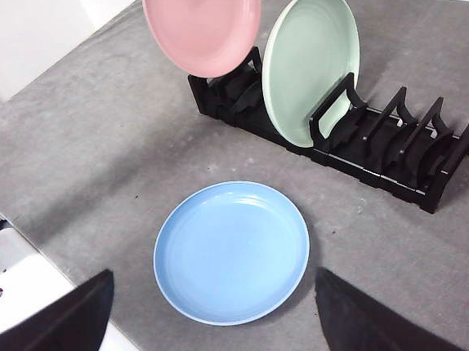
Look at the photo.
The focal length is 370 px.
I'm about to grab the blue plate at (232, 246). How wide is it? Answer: Probably around 19.4 cm.
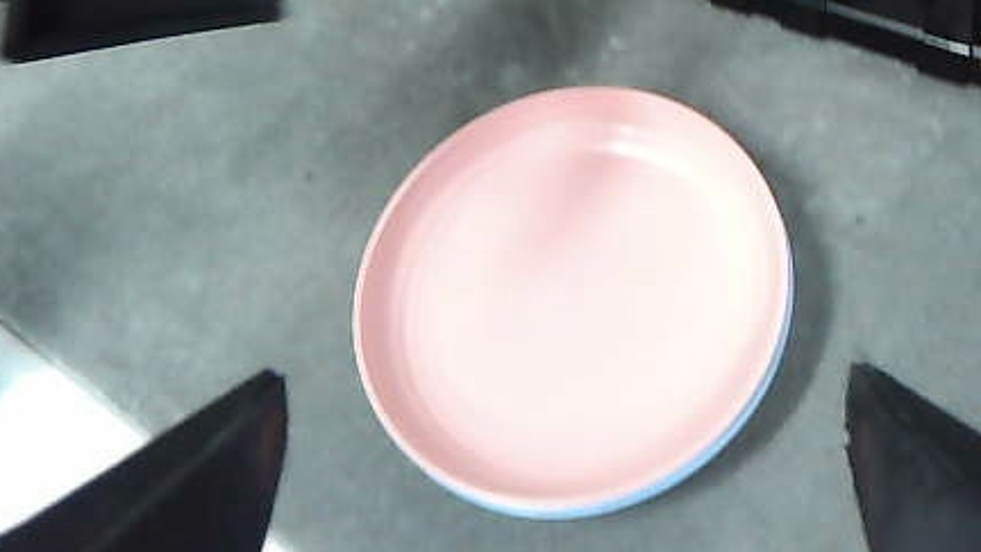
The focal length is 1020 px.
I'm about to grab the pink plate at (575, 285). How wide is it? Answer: Probably around 20.2 cm.
